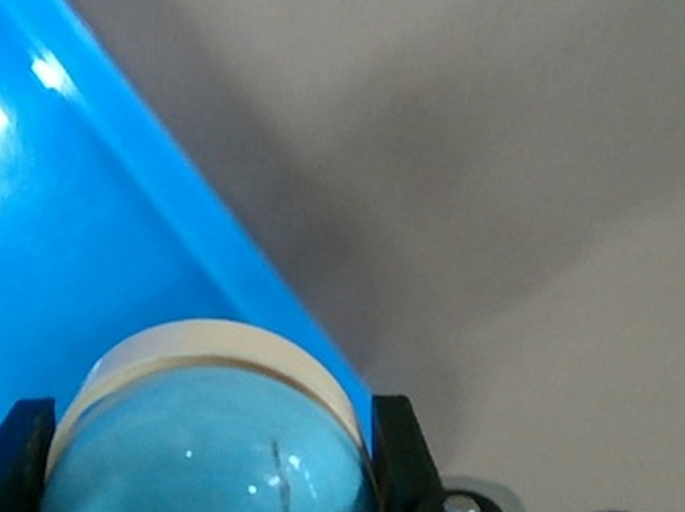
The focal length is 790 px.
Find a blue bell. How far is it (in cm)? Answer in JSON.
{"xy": [206, 474], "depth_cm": 11.9}
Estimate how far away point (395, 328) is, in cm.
24.7
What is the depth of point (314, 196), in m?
0.239
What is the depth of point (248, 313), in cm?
21.7
